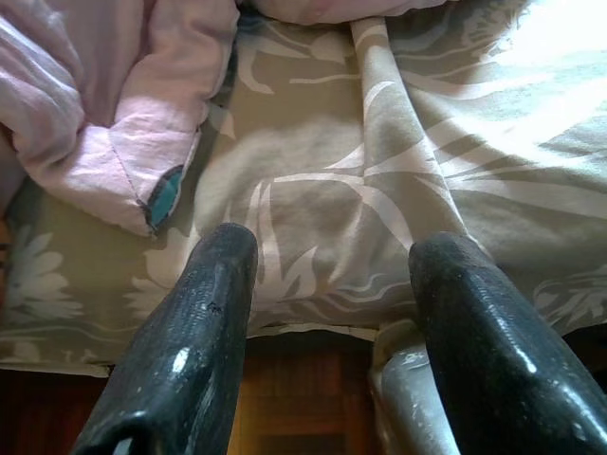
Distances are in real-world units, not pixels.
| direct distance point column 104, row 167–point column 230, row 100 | 86 mm |
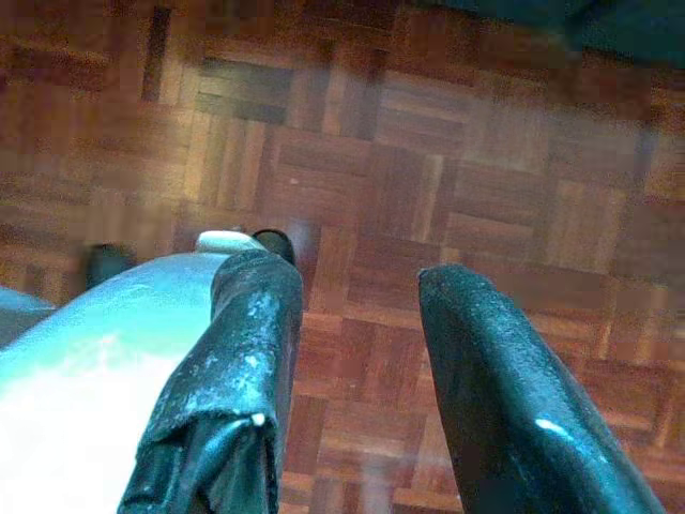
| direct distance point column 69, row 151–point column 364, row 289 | 469 mm |
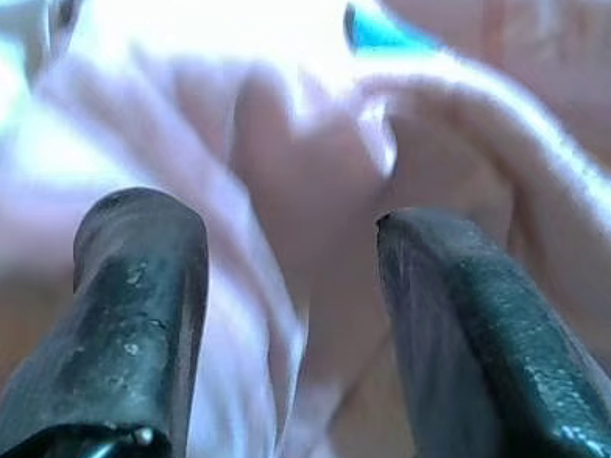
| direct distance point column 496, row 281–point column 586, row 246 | 127 mm |
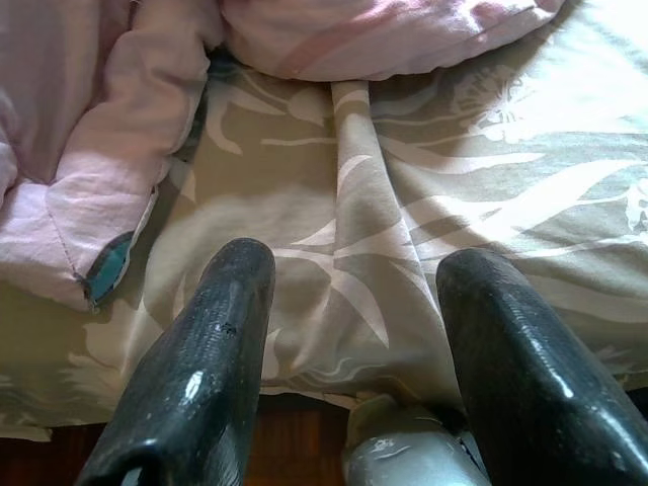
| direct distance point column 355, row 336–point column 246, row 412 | 150 mm |
